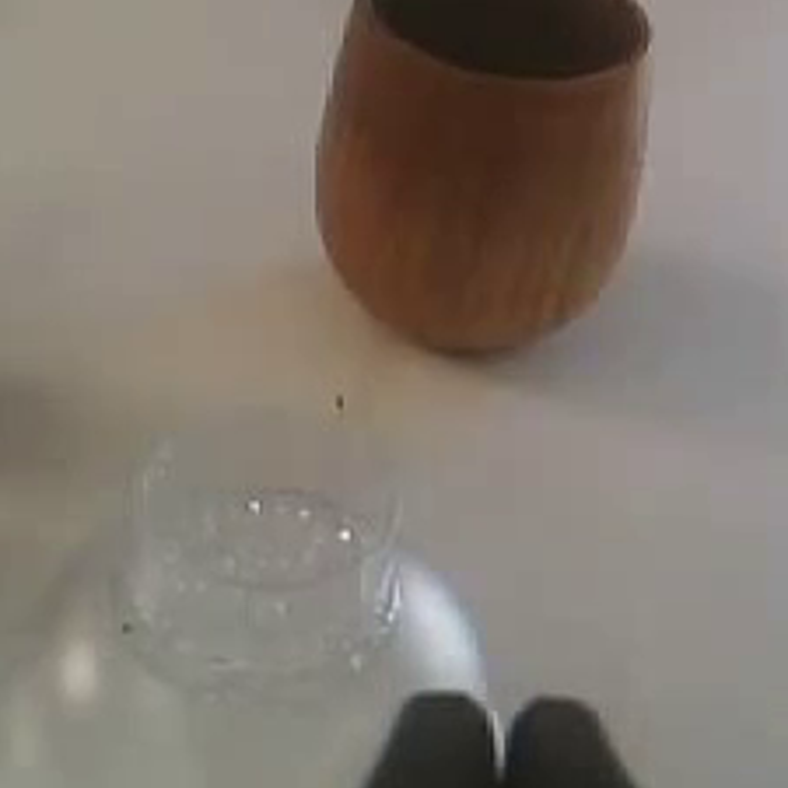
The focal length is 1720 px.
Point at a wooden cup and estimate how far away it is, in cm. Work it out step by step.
Position in the image: (492, 85)
Edge pixels: (325, 129), (638, 170)
Apparent size = sqrt((638 - 325)^2 + (170 - 129)^2) = 316 px
True size ≈ 7.2 cm
Distance = focal length * true size / apparent size = 1720 * 7.2 / 316 = 39.2 cm
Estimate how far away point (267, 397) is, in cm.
39.7
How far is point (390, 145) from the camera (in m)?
0.377
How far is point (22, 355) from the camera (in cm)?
39.7
